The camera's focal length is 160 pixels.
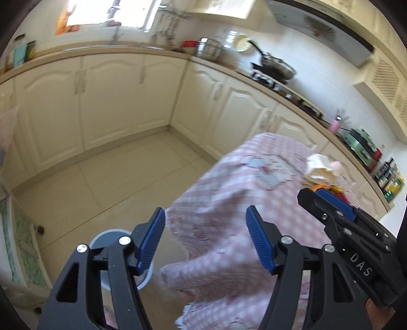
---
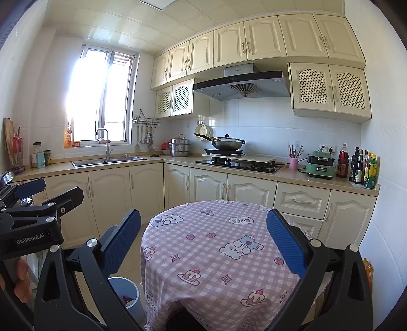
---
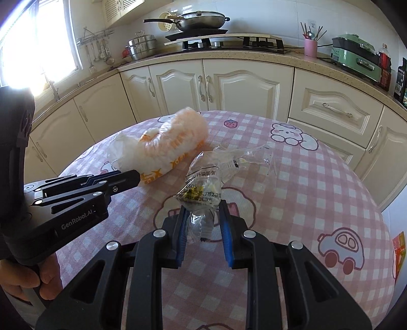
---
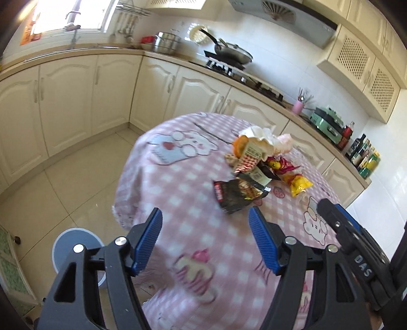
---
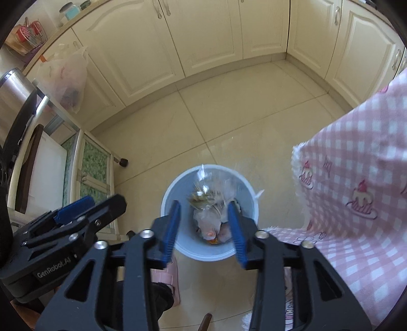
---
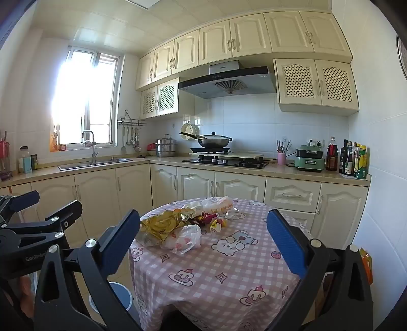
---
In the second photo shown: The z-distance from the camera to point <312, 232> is 0.85 m.
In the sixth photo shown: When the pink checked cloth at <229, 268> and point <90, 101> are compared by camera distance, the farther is point <90, 101>.
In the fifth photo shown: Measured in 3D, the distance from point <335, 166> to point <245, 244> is 0.19 m.
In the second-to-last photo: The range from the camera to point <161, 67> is 0.76 m.
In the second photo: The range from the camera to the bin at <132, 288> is 0.61 m.
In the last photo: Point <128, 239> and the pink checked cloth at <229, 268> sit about 0.29 m from each other.
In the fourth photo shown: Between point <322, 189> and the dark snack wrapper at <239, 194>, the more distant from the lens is point <322, 189>.
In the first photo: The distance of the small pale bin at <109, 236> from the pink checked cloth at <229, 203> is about 0.50 m.
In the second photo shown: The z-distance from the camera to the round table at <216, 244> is 0.42 m.
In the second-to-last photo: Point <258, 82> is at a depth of 0.88 m.
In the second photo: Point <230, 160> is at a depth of 1.46 m.
